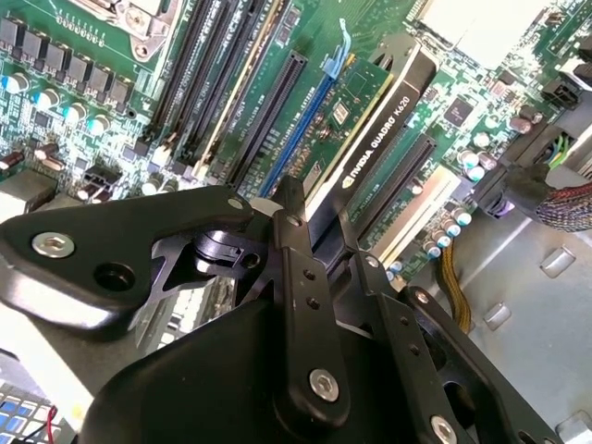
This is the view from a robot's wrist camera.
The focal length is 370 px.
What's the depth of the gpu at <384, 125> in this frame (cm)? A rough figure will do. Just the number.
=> 13
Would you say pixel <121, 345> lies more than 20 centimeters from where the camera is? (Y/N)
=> N
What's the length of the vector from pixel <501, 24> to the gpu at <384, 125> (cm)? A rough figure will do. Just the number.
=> 9
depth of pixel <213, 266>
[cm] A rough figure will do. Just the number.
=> 11
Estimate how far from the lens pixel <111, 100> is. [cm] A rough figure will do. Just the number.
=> 19
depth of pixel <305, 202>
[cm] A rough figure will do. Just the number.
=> 14
